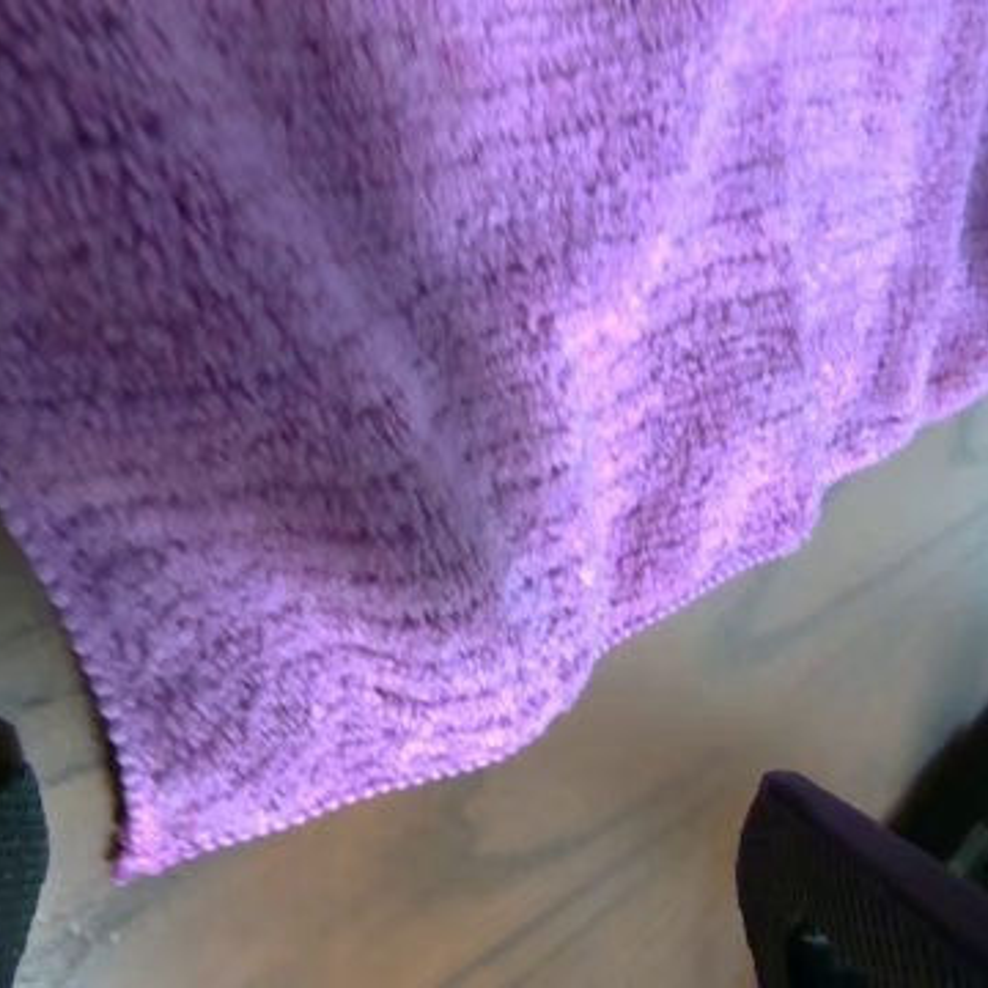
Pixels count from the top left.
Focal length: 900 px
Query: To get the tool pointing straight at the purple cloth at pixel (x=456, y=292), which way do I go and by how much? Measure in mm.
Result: right: 10, up: 46
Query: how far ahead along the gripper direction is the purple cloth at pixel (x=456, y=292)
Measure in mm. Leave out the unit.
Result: 40
